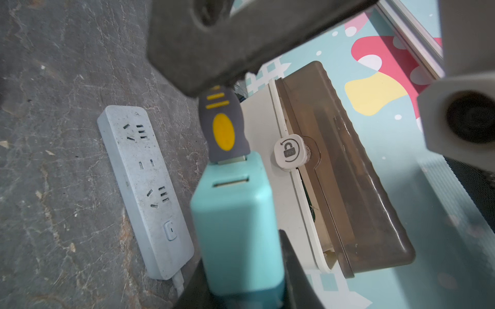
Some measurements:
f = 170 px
Q: The power strip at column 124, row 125 — how much sideways and how much up or down to line up in cm? Answer in a sentence.
A: To aim the arm at the power strip, jog it 12.7 centimeters left and 2.8 centimeters up.
Q: In the wrist view, how should the gripper be shifted to sit in line with the teal charger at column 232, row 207 in cm? Answer in a sentence.
A: Before approaching the teal charger, the arm must first move 0.4 centimeters left and 5.2 centimeters up.
Q: Report the depth value at the teal charger. Answer in cm. Answer in a sentence.
A: The depth of the teal charger is 4.9 centimeters.
